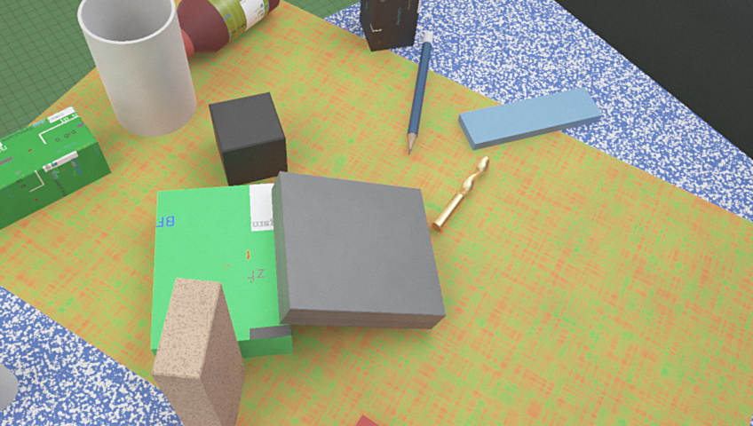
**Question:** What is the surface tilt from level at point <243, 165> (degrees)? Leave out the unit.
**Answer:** 90

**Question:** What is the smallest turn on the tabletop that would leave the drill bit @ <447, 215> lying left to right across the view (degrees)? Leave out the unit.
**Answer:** 56

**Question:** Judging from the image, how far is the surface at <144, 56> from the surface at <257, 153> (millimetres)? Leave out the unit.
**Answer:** 105

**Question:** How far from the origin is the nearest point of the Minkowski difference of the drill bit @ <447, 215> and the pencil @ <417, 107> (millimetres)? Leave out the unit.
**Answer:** 50

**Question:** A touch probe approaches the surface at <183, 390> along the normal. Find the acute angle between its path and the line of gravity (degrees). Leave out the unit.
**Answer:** 90

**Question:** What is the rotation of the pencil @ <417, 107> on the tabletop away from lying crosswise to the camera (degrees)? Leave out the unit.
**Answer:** 81

